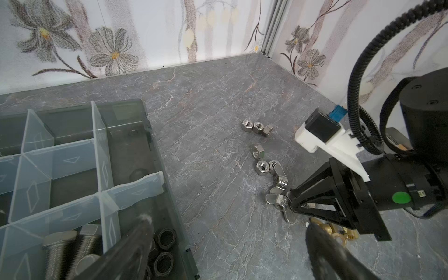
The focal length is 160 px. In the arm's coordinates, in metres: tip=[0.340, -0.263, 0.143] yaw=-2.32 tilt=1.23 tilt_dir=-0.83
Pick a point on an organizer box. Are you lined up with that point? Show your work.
Organizer box: pixel (136, 145)
Spot straight below the gripper: (204, 259)
Error right in the picture ≈ -0.129 m
Error up in the picture ≈ 0.141 m
Picture right, in the arm's axes = (cos(yaw), sin(yaw)) = (cos(-2.32), sin(-2.32)) = (-0.681, -0.732)
Picture up, in the arm's axes = (-sin(yaw), cos(yaw)) = (0.732, -0.681)
Move = error right × picture right + error up × picture up = -0.129 × (-0.681, -0.732) + 0.141 × (0.732, -0.681) = (0.191, -0.002) m
New position = tip + move = (0.340, -0.263) + (0.191, -0.002) = (0.531, -0.265) m
Distance to move = √(0.191² + (-0.002)²) = 0.191 m
Lined up (within 0.02 m)? 0.191 ≥ 0.02, so no
